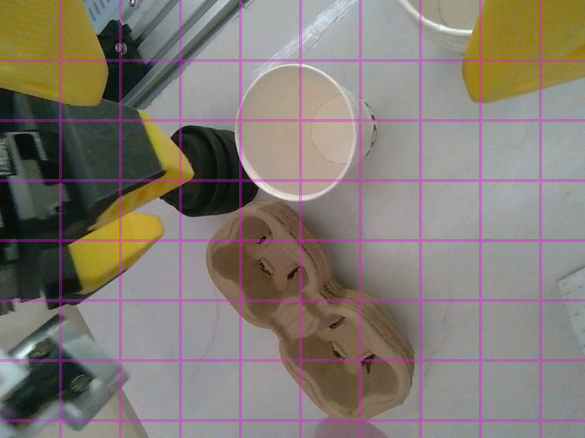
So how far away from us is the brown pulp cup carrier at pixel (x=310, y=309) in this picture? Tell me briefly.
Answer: 0.309 m or so.
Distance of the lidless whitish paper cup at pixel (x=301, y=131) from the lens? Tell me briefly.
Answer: 0.326 m or so.
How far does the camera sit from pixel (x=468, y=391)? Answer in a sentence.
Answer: That's 0.339 m.
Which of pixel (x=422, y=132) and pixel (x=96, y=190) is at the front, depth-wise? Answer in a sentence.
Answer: I'd say pixel (x=96, y=190).
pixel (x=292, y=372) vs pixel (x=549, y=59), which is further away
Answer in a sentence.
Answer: That's pixel (x=292, y=372).
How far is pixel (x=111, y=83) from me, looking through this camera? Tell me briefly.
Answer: 0.428 m, roughly.
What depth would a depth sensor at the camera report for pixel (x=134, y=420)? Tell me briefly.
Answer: About 0.639 m from the camera.
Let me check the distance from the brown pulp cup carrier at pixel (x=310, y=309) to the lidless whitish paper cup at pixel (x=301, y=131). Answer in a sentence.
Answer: That's roughly 0.158 m.
